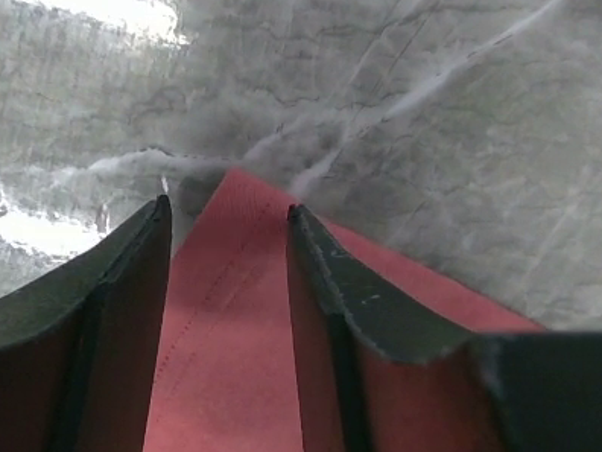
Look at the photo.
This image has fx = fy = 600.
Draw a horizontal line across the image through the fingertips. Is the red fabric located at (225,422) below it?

Yes.

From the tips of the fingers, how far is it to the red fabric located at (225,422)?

2.8 inches.

